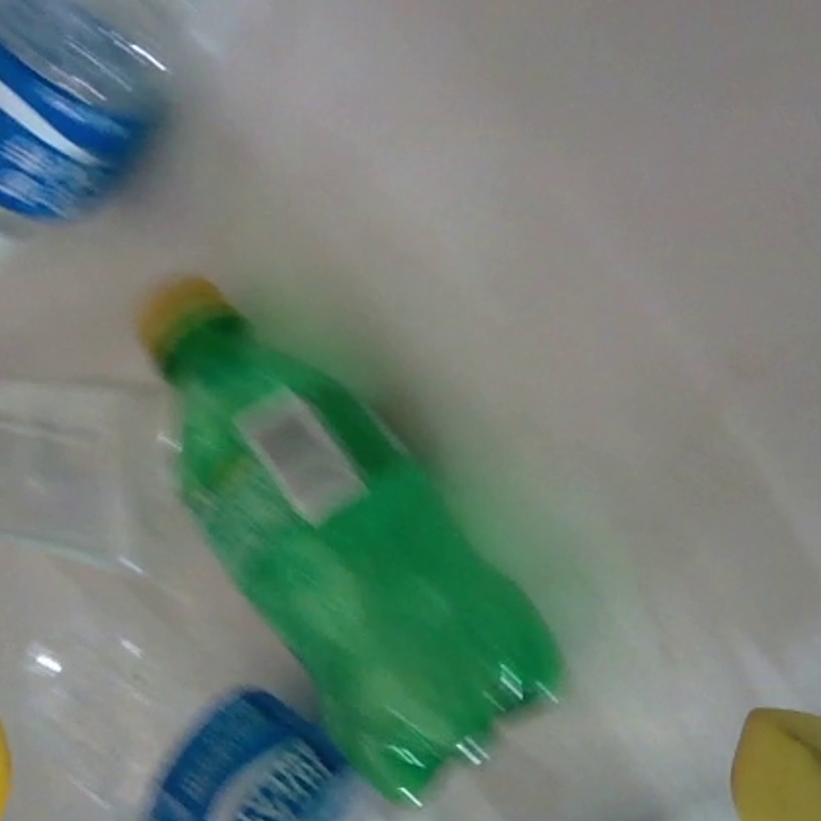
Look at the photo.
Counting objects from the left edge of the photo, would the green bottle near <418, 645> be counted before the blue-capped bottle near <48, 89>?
no
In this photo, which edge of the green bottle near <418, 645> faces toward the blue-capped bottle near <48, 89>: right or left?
left
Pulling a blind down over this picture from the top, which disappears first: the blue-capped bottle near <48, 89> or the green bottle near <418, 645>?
the blue-capped bottle
